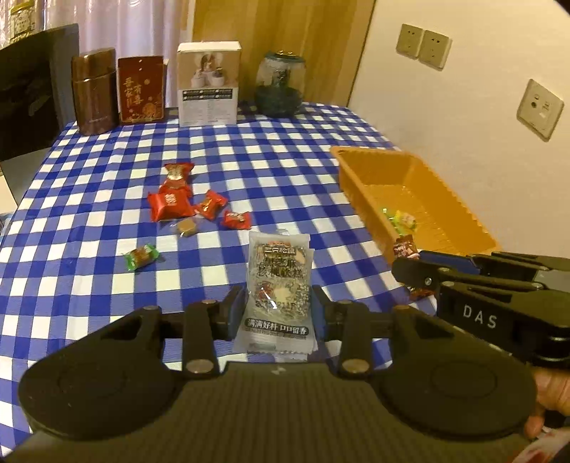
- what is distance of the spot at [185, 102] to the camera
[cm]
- Its depth is about 51.2cm.
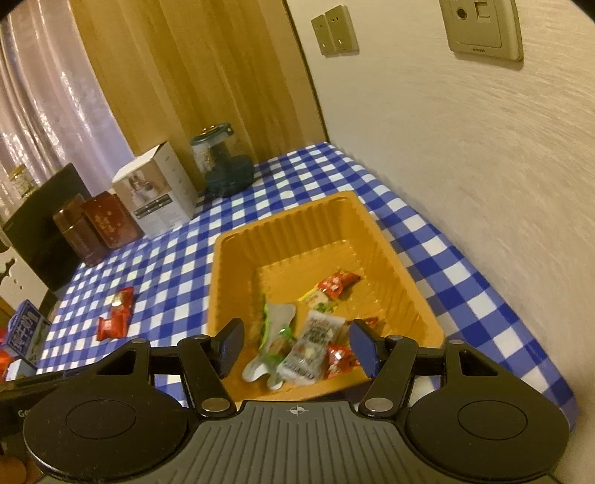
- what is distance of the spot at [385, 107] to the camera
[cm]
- Its depth is about 36.6cm.
